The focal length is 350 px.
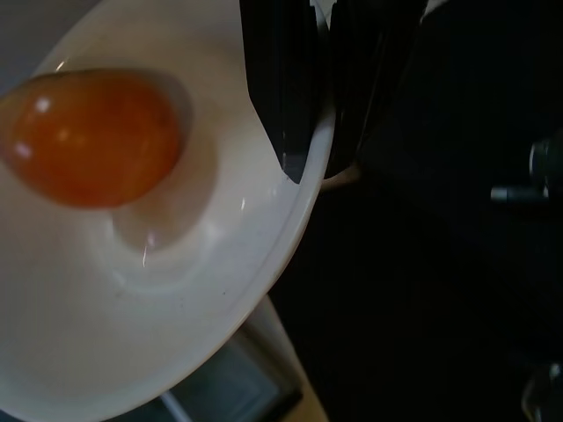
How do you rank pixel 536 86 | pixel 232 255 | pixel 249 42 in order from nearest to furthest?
pixel 249 42
pixel 232 255
pixel 536 86

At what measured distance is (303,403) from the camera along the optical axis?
0.77 metres

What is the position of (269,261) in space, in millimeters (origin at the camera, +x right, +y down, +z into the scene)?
(-2, 10, 77)

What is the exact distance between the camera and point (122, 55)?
0.461 ft

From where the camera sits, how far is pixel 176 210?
0.14 m

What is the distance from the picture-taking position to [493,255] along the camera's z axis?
662mm

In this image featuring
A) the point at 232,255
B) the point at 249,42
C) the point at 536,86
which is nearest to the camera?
the point at 249,42

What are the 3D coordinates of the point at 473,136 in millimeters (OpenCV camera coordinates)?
(390, -165, 696)

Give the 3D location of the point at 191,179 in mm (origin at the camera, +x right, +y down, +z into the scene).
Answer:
(-37, -16, 144)

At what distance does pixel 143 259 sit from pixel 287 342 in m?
0.72

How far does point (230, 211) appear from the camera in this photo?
133 mm

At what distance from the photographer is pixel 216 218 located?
0.14 metres

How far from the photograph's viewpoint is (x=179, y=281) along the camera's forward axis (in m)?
0.14

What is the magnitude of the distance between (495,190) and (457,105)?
0.19m

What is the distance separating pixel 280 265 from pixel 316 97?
0.04 m

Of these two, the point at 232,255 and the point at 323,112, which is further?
the point at 232,255

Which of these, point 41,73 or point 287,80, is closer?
point 287,80

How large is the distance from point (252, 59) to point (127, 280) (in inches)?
4.47

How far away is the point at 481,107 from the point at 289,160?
0.77 metres

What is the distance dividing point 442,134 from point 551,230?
0.27 meters

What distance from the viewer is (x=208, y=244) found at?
0.447 ft

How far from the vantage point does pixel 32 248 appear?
0.476ft

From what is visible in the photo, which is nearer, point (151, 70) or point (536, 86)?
point (151, 70)
